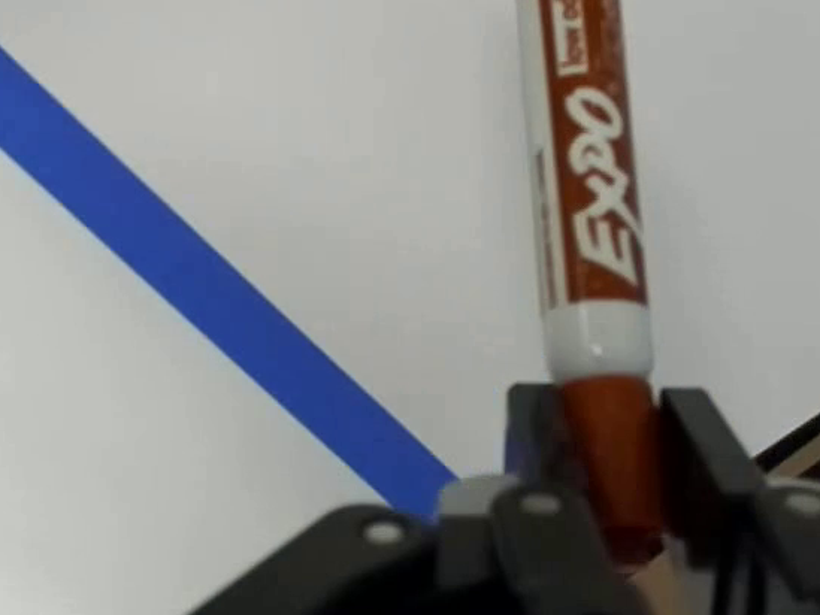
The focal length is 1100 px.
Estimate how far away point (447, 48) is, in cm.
28.8
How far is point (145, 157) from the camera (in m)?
0.308
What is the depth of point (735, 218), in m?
0.301
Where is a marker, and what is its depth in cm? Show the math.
Position in the image: (593, 284)
Endpoints: (535, 220), (640, 211)
Size in the image = sqrt((640 - 535)^2 + (220 - 211)^2) = 105 px
Real size ≈ 1.6 cm
Depth = focal length * real size / size in the image = 1100 * 1.6 / 105 = 16.8 cm
